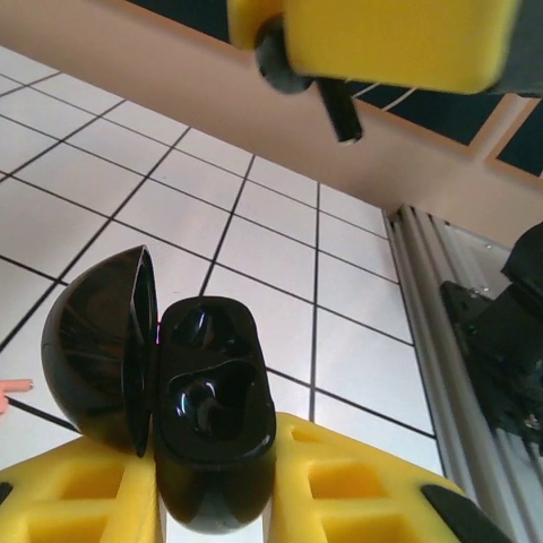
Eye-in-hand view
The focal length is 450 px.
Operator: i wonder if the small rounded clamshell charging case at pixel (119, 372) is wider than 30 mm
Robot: yes
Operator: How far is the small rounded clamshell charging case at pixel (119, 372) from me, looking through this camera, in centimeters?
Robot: approximately 6.4 cm
